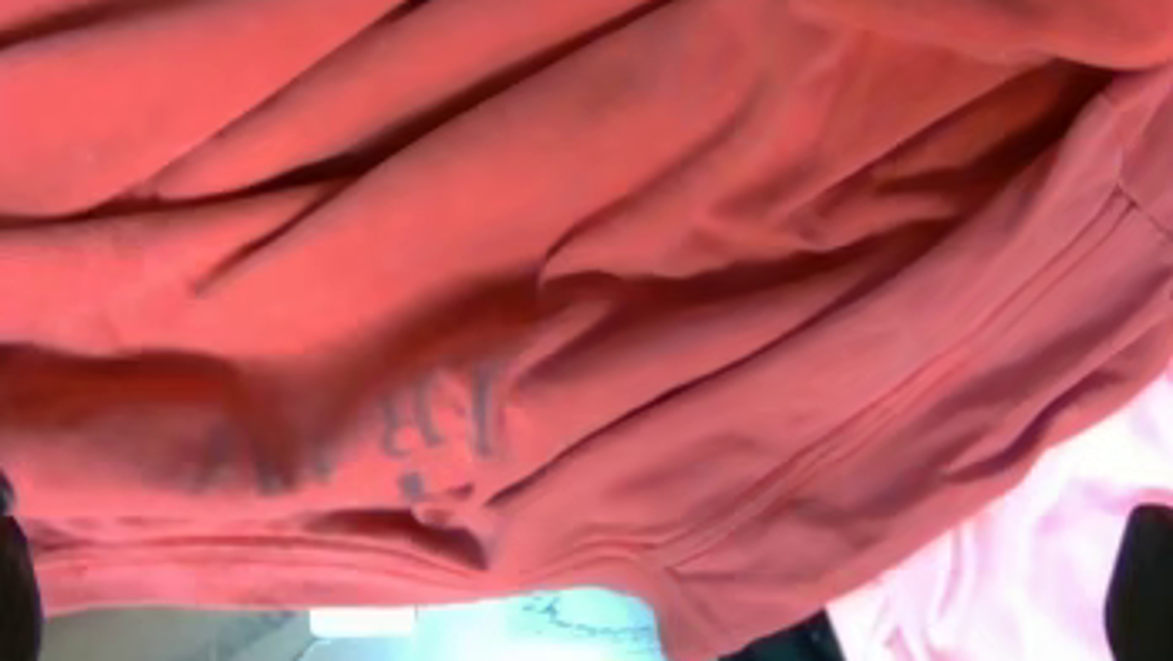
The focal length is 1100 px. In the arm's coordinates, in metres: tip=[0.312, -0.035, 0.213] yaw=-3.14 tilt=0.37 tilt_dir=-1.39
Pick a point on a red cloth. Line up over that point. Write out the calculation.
Red cloth: pixel (480, 177)
Going straight down, the gripper lands at: (617, 280)
Error right in the picture ≈ -0.038 m
Error up in the picture ≈ 0.028 m
Picture right, in the arm's axes = (cos(yaw), sin(yaw)) = (cos(-3.14), sin(-3.14)) = (-1.000, -0.002)
Picture up, in the arm's axes = (-sin(yaw), cos(yaw)) = (0.002, -1.000)
Move = error right · picture right + error up · picture up = -0.038 · (-1.000, -0.002) + 0.028 · (0.002, -1.000) = (0.038, -0.028) m
New position = tip + move = (0.312, -0.035) + (0.038, -0.028) = (0.350, -0.063) m
Distance to move = √(0.038² + (-0.028)²) = 0.047 m
Lined up before the move (within 0.02 m)? 0.047 ≥ 0.02, so no
